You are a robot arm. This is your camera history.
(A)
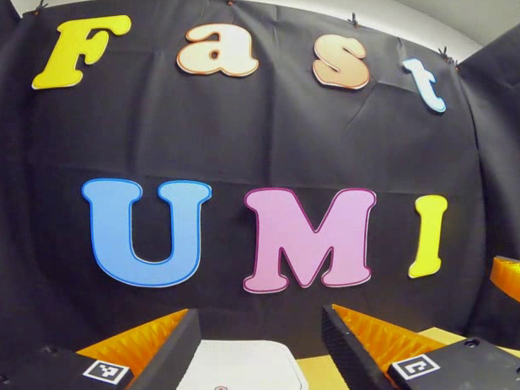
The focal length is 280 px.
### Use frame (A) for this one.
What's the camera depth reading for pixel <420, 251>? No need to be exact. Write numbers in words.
seventy-three centimetres

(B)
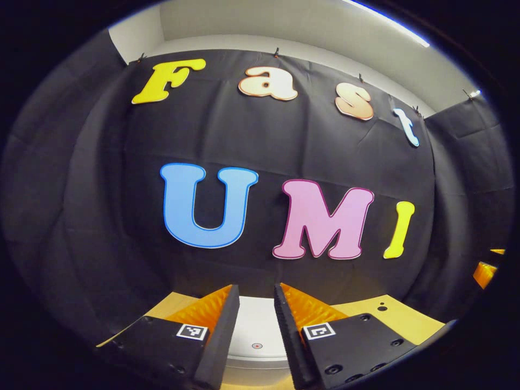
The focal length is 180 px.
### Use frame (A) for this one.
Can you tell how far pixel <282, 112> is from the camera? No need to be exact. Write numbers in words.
sixty-eight centimetres

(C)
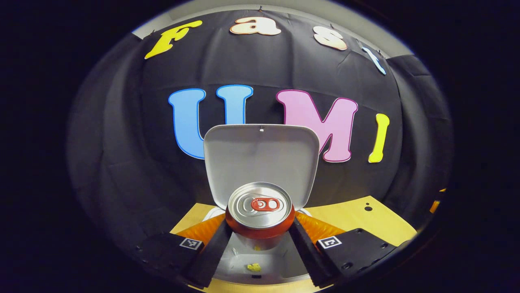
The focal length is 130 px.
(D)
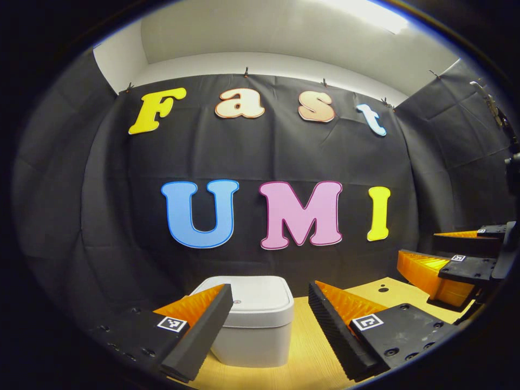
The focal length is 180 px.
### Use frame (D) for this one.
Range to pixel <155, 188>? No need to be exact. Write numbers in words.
sixty-eight centimetres

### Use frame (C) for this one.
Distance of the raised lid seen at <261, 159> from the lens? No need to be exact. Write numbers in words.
twenty-one centimetres

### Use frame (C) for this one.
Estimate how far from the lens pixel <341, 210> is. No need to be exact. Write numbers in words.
fifty-five centimetres

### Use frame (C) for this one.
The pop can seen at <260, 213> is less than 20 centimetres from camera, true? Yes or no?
yes

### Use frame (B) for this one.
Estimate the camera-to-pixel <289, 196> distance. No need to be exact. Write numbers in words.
fifty-seven centimetres

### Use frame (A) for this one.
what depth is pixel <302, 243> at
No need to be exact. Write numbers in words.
sixty-eight centimetres

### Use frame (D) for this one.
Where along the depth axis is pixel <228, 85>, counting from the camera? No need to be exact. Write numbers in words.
seventy-two centimetres

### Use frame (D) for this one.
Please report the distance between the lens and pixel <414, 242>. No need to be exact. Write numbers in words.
seventy-one centimetres

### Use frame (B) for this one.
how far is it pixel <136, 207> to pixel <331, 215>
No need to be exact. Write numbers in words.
seventy-three centimetres

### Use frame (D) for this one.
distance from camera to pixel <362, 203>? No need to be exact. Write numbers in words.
seventy-one centimetres

